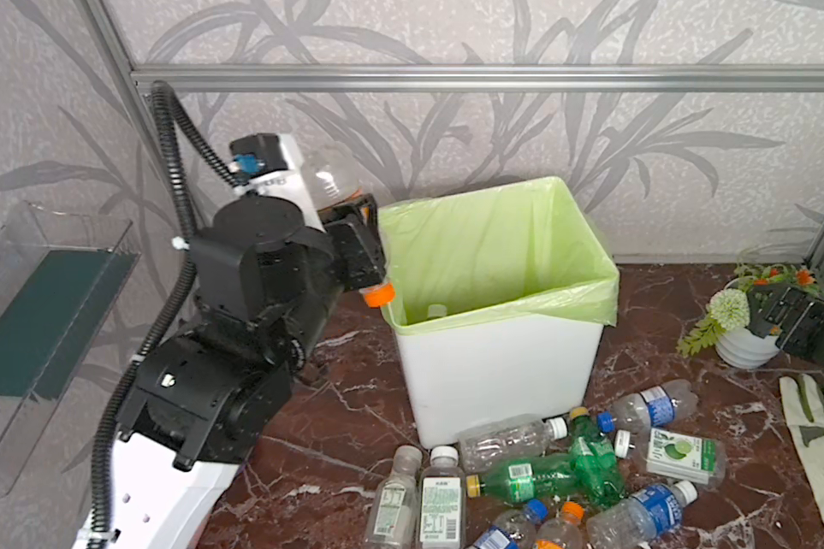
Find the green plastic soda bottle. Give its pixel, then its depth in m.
(519, 479), 0.889 m
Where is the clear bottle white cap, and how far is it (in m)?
(494, 442), 0.933 m
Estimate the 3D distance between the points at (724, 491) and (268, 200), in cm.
78.6
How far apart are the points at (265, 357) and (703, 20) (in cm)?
82.8
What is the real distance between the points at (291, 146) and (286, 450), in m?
0.605
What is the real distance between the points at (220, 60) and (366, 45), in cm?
22.6
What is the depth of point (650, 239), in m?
1.258
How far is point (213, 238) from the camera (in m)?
0.392
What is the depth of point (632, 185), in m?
1.160
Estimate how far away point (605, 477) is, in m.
0.921
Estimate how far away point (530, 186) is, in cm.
90.8
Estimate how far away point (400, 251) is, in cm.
92.2
